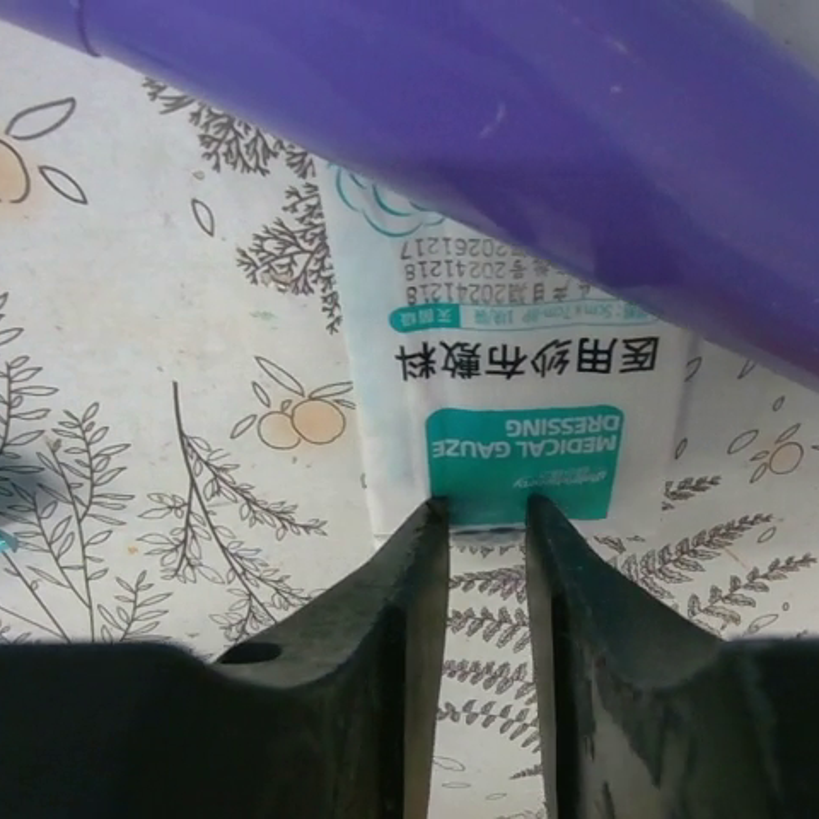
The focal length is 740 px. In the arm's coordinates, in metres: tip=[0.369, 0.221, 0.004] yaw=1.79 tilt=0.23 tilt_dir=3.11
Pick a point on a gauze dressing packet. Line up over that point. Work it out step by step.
Gauze dressing packet: pixel (516, 371)
Spot straight below the gripper: (485, 508)
Offset right in the image ≈ 0.005 m
Offset up in the image ≈ 0.035 m
Image right, in the arm's axes = (cos(yaw), sin(yaw)) = (cos(1.79), sin(1.79)) = (-0.217, 0.976)
Image up, in the arm's axes = (-sin(yaw), cos(yaw)) = (-0.976, -0.217)
Move = offset right × image right + offset up × image up = 0.005 × (-0.217, 0.976) + 0.035 × (-0.976, -0.217) = (-0.035, -0.003) m
New position = tip + move = (0.369, 0.221) + (-0.035, -0.003) = (0.334, 0.218) m
Length of the move = √((-0.035)² + (-0.003)²) = 0.035 m
Lined up before the move (within 0.02 m)? 0.035 ≥ 0.02, so no
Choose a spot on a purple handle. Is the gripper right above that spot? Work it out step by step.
Purple handle: pixel (611, 128)
Spot straight below the gripper: (485, 508)
Offset right in the image ≈ 0.011 m
Offset up in the image ≈ 0.084 m
Image right, in the arm's axes = (cos(yaw), sin(yaw)) = (cos(1.79), sin(1.79)) = (-0.217, 0.976)
Image up, in the arm's axes = (-sin(yaw), cos(yaw)) = (-0.976, -0.217)
Move = offset right × image right + offset up × image up = 0.011 × (-0.217, 0.976) + 0.084 × (-0.976, -0.217) = (-0.084, -0.007) m
New position = tip + move = (0.369, 0.221) + (-0.084, -0.007) = (0.285, 0.214) m
Length of the move = √((-0.084)² + (-0.007)²) = 0.084 m
Lined up (within 0.02 m)? 0.084 ≥ 0.02, so no
